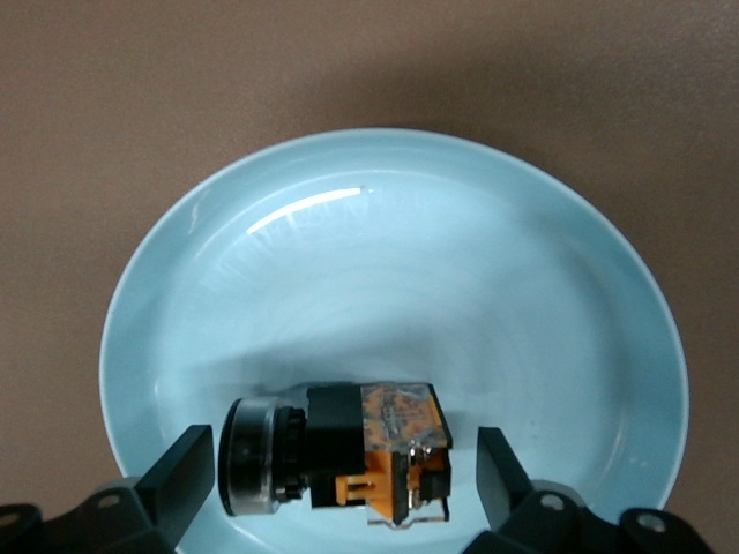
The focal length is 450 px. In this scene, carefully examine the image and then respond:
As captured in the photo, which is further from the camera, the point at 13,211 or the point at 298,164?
the point at 13,211

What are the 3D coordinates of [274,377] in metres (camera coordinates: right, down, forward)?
(-0.035, 0.034, 0.157)

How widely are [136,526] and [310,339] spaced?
0.073m

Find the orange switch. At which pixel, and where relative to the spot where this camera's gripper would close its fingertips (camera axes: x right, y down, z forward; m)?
[348,456], offset (0.003, -0.012, -0.037)

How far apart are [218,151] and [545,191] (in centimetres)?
9.9

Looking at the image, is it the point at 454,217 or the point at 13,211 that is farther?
the point at 13,211

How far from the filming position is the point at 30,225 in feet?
0.509

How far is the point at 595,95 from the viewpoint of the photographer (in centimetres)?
12.6

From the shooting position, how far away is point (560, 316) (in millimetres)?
138

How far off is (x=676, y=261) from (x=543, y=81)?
0.069 metres

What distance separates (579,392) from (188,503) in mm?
126

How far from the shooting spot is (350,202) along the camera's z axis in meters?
0.133

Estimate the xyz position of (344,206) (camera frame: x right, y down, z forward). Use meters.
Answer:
(-0.009, -0.023, 0.134)

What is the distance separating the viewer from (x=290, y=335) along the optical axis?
151mm

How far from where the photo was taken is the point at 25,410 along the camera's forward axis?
179 millimetres

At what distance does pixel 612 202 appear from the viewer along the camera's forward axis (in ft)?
0.440

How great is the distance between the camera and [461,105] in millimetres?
131
